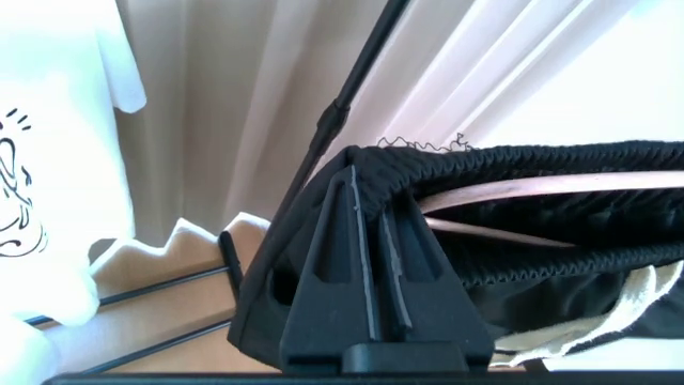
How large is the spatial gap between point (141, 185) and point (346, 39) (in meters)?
0.512

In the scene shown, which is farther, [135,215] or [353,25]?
[135,215]

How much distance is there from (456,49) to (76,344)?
116.6 cm

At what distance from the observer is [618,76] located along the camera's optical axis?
3.319 feet

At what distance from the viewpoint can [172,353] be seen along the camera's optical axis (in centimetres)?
93.8

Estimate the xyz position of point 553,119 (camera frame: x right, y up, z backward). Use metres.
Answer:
(0.735, 0.248, -1.186)

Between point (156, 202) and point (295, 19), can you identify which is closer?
point (295, 19)

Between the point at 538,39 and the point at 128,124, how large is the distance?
896mm

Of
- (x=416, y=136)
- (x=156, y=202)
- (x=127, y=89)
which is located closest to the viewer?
(x=127, y=89)

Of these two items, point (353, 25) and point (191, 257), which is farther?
point (191, 257)

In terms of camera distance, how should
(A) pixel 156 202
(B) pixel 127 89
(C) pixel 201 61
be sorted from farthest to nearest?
(A) pixel 156 202
(C) pixel 201 61
(B) pixel 127 89

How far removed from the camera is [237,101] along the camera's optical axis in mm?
672

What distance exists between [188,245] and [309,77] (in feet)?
2.352

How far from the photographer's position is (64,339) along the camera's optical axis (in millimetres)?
865

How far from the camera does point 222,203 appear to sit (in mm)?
980

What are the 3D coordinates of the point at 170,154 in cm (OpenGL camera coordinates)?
(-36.8, 8.0, -75.3)

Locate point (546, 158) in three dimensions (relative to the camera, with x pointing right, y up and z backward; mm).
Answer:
(83, 13, -139)

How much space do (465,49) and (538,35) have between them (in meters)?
0.207

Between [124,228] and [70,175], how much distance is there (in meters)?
0.293

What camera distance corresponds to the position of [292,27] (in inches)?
22.95

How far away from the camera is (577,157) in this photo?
0.141m

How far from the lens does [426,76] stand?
2.631ft

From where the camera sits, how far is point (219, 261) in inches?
44.70
